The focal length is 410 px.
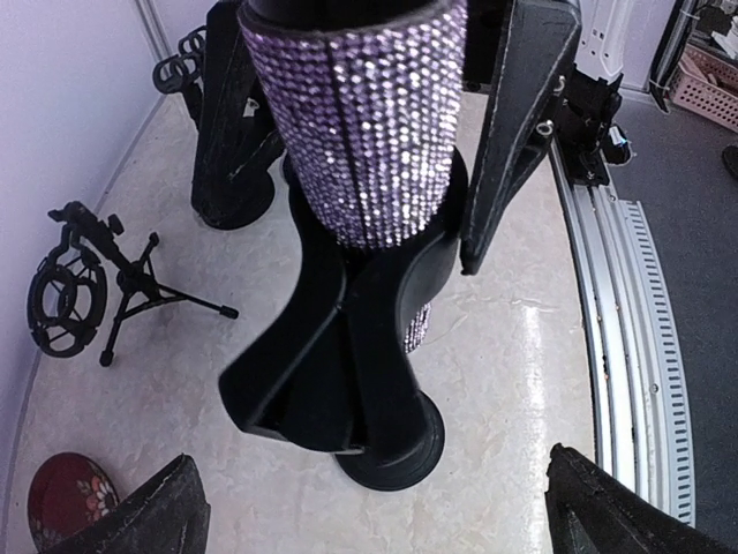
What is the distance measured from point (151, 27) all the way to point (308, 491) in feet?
2.77

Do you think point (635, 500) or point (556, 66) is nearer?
point (635, 500)

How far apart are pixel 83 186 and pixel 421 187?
0.68m

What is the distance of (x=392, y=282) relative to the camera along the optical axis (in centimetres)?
10.1

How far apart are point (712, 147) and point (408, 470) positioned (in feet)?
2.61

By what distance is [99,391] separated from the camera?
1.348ft

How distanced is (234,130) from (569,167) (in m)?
0.55

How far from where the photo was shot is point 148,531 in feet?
0.21

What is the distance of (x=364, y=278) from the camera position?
102 mm

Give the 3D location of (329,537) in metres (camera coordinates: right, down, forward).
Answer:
(-0.039, 0.246, 0.333)

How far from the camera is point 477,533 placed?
1.070 feet

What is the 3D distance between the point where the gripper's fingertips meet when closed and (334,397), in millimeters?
24

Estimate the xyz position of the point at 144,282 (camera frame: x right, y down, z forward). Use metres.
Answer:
(-0.256, 0.005, 0.416)

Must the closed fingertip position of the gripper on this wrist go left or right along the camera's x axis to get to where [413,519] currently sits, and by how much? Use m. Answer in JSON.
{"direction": "right", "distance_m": 0.040}

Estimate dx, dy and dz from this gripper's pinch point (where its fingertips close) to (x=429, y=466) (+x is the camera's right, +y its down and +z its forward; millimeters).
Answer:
(55, 129, 264)

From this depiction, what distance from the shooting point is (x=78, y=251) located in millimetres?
295

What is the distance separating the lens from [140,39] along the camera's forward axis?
61.4cm

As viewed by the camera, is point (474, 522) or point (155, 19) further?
point (155, 19)

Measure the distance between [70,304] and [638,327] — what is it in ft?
1.93

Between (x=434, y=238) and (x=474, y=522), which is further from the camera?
(x=474, y=522)

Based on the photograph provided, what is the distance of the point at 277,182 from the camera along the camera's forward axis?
1.817 feet

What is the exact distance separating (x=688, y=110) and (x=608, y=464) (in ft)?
2.41

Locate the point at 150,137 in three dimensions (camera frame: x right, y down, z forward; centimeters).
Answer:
(-39.9, -25.4, 63.8)

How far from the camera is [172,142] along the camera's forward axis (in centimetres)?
62.4

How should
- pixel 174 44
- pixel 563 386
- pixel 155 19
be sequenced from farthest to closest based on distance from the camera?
pixel 174 44 → pixel 155 19 → pixel 563 386

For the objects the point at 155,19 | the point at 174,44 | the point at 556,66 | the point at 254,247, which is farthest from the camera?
the point at 174,44

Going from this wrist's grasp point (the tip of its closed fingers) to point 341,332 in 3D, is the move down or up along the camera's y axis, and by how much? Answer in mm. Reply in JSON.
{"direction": "up", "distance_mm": 37}
